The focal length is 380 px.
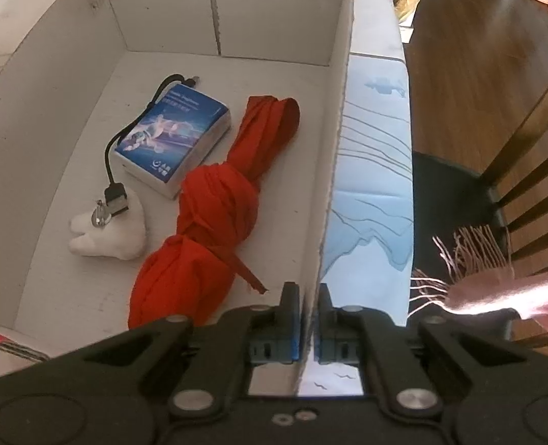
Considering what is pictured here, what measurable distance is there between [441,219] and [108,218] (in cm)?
53.7

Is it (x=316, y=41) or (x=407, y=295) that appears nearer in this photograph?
(x=407, y=295)

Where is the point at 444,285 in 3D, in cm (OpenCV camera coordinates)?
(26.2, 10.1, 54.1)

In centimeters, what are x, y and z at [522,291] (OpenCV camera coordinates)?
(31.5, 9.3, 40.5)

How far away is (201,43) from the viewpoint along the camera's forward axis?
304mm

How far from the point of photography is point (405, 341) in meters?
0.08

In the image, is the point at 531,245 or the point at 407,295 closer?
the point at 407,295

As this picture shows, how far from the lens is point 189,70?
0.31 meters

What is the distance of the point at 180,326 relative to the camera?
86 mm

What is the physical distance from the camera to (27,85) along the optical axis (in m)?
0.21

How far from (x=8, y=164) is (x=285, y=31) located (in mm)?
232

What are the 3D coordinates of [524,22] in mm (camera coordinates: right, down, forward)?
(1310, -1056, 1470)

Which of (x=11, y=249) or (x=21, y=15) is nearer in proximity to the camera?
(x=11, y=249)

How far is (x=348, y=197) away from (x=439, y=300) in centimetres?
36.4

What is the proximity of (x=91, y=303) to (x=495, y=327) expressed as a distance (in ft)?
1.86

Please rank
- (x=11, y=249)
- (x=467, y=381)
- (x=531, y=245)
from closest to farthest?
(x=467, y=381), (x=11, y=249), (x=531, y=245)

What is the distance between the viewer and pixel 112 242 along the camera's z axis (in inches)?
8.83

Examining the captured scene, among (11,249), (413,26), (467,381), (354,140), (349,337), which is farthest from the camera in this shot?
(413,26)

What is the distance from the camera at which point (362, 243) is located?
246mm

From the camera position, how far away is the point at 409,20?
4.136ft

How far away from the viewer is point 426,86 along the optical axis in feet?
4.11

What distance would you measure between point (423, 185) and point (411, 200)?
0.41 metres

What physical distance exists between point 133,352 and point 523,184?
2.139 feet
